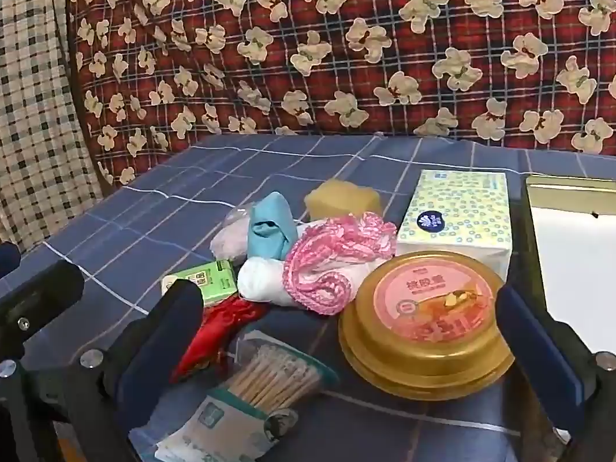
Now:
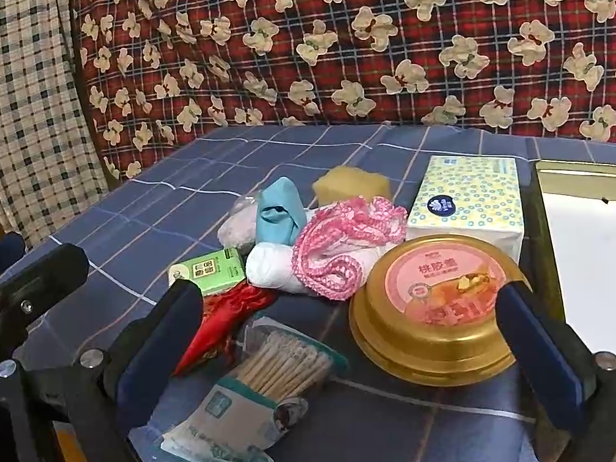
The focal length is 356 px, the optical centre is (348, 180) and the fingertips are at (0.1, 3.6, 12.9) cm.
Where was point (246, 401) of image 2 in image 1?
[238, 413]
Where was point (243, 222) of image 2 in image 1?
[236, 234]
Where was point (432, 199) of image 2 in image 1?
[421, 215]
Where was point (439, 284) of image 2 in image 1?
[426, 300]
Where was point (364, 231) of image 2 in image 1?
[353, 249]
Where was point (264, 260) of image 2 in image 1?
[255, 274]
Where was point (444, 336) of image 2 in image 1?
[431, 352]
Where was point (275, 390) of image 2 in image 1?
[266, 401]
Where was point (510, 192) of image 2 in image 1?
[499, 207]
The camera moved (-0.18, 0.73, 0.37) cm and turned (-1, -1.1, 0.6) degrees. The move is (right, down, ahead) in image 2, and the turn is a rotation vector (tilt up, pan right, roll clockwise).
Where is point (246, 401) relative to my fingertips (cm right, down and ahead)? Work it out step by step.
Same point in image 1: (238, 413)
Lens distortion: too large to triangulate
Depth by eye ≈ 15.4 cm
Right of the camera ≈ -5.3 cm
Down from the camera ≈ 11.5 cm
From the fingertips = (right, down, depth) − fingertips = (-5.3, 11.5, 15.4) − (0.1, 3.6, 12.9) = (-5.4, 7.9, 2.5) cm
If I closed now, would that point be between the fingertips? no
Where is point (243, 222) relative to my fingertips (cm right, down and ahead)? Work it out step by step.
Same point in image 1: (236, 234)
Lens distortion: small
With the camera's turn undone = (236, 234) rotated by (1, 1.1, -0.6) degrees = (244, 228)
Parallax in y = 228 − 222 = 6 px, too small to triangulate
Depth by eye ≈ 28.7 cm
Right of the camera ≈ -8.7 cm
Down from the camera ≈ 3.5 cm
From the fingertips = (right, down, depth) − fingertips = (-8.7, 3.5, 28.7) − (0.1, 3.6, 12.9) = (-8.8, -0.1, 15.8) cm
If I closed now, would that point be between the fingertips? no
